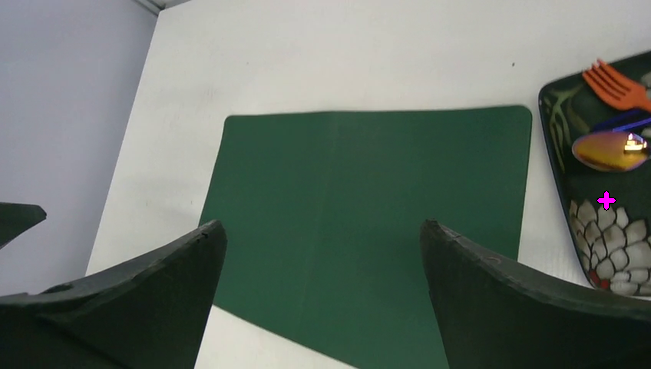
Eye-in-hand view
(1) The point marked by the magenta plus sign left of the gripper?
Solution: no
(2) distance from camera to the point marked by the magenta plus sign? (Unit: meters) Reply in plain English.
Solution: Looks like 0.275 m.
